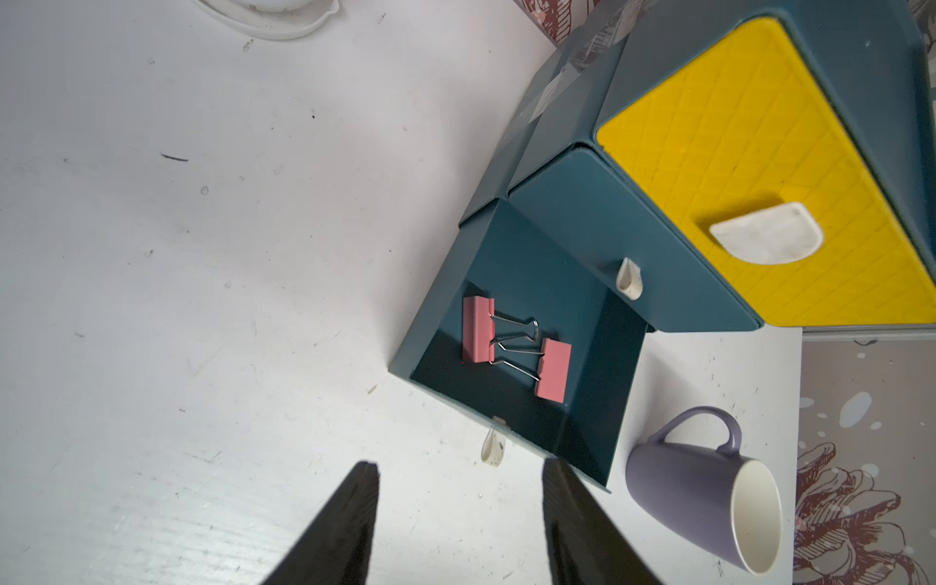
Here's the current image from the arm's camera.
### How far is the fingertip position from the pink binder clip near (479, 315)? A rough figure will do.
The Euclidean distance from the gripper fingertips to the pink binder clip near (479, 315) is 7 inches.

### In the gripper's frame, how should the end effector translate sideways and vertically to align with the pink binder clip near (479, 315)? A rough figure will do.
To center the pink binder clip near (479, 315) on the tool axis, the gripper moves 1 inch right and 2 inches down.

